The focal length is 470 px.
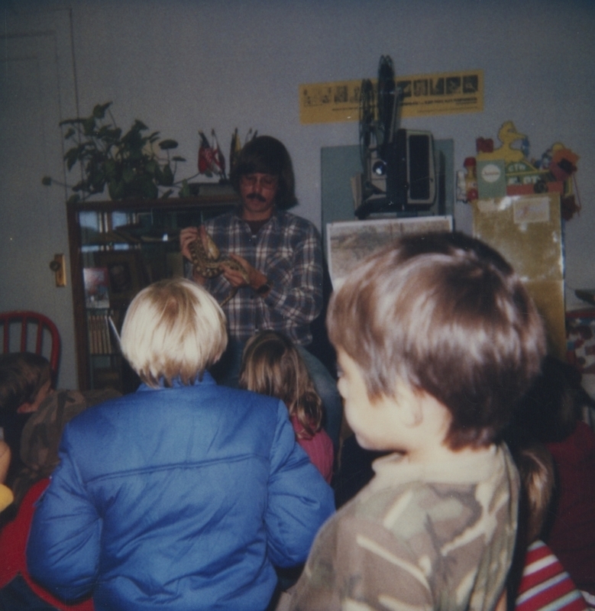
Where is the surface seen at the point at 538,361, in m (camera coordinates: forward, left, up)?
(0.52, -0.27, -0.06)

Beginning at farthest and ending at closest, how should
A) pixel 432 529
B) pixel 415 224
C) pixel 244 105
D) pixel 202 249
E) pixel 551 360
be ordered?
pixel 244 105 → pixel 415 224 → pixel 202 249 → pixel 551 360 → pixel 432 529

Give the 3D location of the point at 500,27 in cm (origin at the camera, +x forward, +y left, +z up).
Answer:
(291, -127, 173)

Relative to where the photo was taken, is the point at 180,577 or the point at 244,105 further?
the point at 244,105

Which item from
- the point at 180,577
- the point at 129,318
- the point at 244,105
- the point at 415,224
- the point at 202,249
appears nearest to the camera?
the point at 180,577

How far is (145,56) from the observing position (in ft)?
10.8

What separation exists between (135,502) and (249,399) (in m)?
0.27

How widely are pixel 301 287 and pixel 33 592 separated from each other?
56.3 inches

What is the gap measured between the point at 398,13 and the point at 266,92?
0.97 metres

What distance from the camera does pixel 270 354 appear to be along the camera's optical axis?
5.03 feet

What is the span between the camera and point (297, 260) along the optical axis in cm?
218

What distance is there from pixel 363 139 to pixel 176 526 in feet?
8.01

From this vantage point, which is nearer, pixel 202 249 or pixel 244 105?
pixel 202 249

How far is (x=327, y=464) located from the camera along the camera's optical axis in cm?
149

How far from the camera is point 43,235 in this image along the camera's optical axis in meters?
3.45

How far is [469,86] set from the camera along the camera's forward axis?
2.96m

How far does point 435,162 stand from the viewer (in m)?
2.79

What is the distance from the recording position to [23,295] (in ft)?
11.5

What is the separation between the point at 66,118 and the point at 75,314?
4.97ft

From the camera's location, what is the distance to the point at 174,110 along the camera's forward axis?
3.27 meters

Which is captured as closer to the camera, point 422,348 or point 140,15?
point 422,348

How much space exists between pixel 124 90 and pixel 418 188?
2.26 metres

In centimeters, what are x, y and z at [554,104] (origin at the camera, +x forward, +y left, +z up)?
(292, -161, 126)
